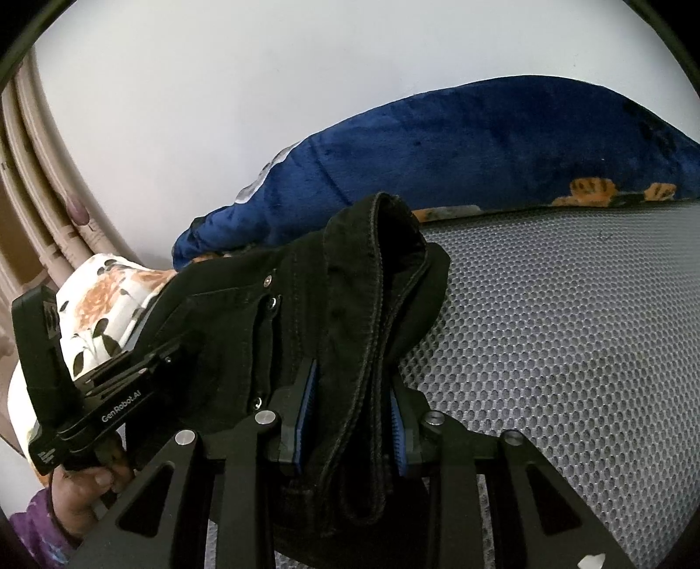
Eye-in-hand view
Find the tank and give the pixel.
The camera can't see the tank from here.

How far does point column 435, row 505 lie from the point of view of this shot? A rough figure will do.
Approximately 2 inches

